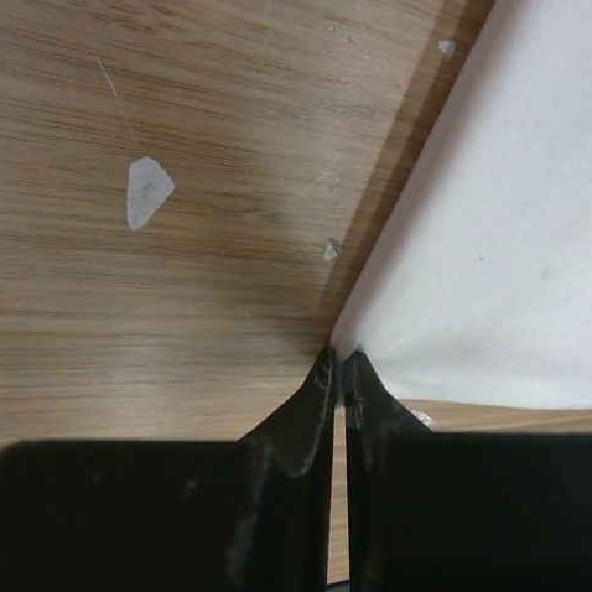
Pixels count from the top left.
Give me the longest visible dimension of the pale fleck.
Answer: 1.3 cm
